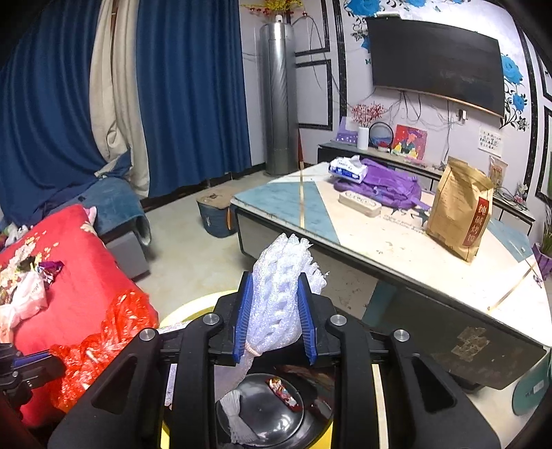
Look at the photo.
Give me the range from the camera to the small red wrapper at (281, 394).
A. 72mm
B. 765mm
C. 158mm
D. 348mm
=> D
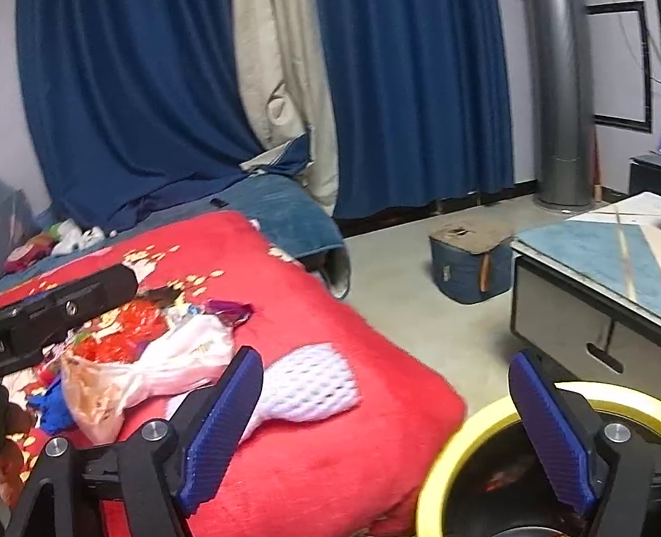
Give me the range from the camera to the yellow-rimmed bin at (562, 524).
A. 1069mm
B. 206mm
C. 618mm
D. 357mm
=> D
